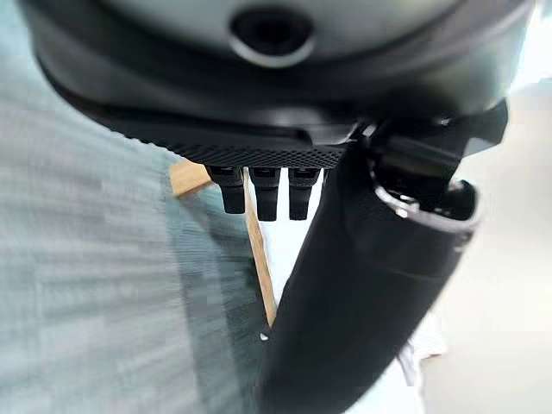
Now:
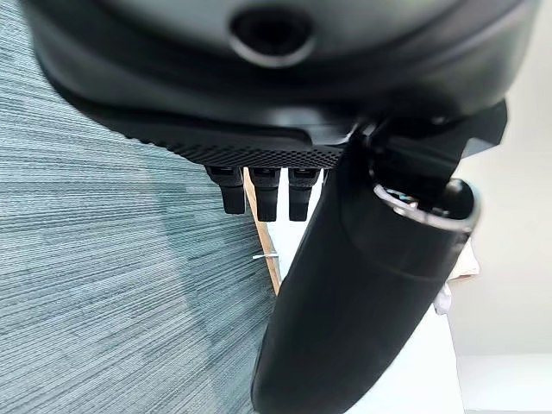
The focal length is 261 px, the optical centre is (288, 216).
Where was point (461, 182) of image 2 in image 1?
on the gripper
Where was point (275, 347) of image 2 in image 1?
on the gripper
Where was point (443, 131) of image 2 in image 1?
on the gripper
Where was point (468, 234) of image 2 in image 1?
on the gripper
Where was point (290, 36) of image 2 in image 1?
on the gripper
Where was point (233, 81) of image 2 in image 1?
on the gripper
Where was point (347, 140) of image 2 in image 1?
on the gripper
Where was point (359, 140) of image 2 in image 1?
on the gripper
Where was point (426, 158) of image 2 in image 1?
on the gripper
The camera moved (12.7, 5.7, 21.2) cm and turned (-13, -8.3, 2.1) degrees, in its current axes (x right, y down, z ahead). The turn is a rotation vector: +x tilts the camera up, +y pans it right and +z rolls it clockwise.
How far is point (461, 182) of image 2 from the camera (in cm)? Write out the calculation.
Same point in image 1: it moves with the camera, so can't triangulate
Estimated depth ≈ 6.9 cm
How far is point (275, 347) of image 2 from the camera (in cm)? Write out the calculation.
Same point in image 1: it moves with the camera, so can't triangulate
Estimated depth ≈ 8.9 cm
